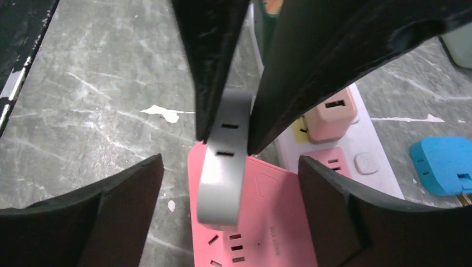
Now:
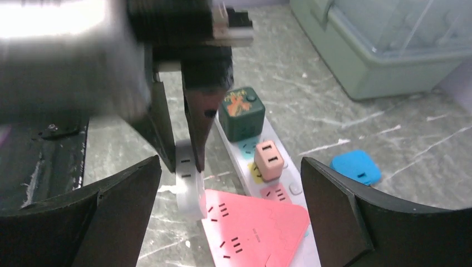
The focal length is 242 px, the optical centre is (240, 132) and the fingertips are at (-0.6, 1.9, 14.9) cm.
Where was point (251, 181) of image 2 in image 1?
[289, 137]
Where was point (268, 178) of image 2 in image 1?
[319, 138]
